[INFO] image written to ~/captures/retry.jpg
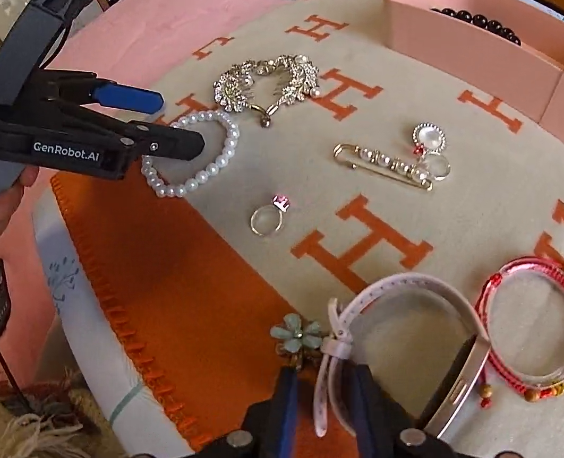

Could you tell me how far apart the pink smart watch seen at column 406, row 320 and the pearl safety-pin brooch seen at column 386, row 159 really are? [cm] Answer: ~8.5 centimeters
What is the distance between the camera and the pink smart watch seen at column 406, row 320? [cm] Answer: ~12.3 centimeters
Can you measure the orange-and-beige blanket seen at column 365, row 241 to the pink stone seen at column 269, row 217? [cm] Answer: ~4.9 centimeters
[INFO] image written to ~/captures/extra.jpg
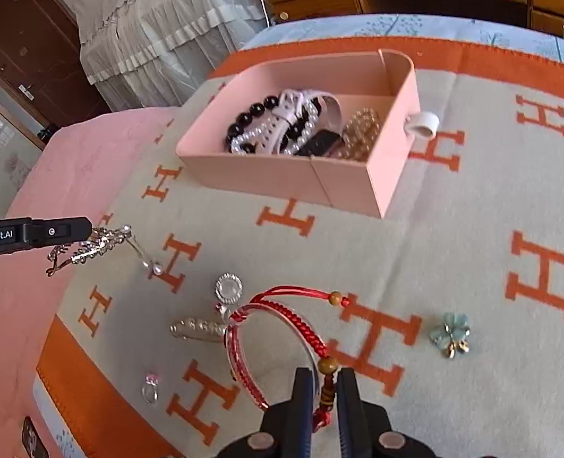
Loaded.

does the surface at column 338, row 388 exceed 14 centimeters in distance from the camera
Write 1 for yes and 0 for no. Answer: 0
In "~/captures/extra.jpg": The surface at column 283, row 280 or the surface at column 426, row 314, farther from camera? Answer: the surface at column 283, row 280
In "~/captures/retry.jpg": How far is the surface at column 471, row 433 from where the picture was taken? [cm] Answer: ~9.2 centimeters
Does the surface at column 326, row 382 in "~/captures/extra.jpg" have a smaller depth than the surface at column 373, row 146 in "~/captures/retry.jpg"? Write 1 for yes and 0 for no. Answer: 1
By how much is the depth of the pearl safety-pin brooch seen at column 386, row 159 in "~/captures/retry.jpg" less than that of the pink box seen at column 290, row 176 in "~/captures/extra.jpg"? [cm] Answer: 4.8 centimeters
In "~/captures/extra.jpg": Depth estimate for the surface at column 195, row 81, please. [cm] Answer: ~142.6 centimeters
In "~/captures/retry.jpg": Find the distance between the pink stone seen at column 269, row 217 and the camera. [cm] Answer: ~16.5 centimeters
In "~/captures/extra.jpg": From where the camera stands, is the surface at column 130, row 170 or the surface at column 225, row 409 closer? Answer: the surface at column 225, row 409
